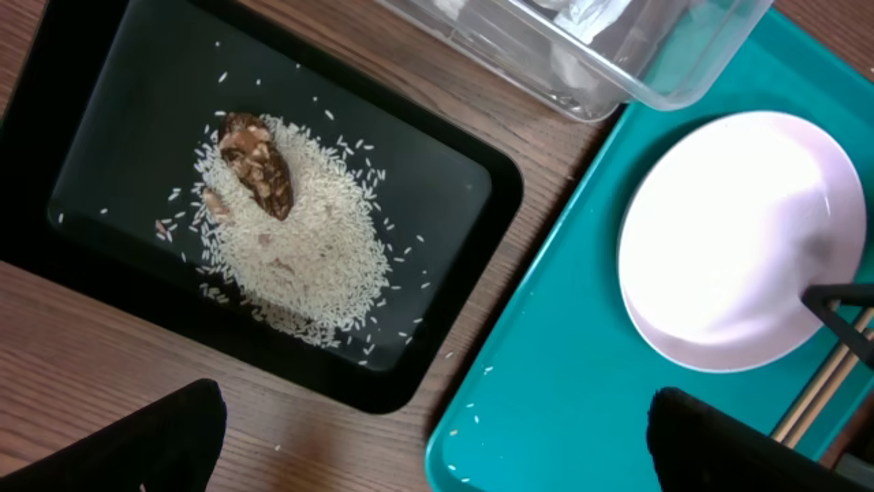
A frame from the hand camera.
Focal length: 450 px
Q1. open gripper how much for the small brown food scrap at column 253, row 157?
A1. ~2.8 cm

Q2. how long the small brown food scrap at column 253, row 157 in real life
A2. ~6.9 cm

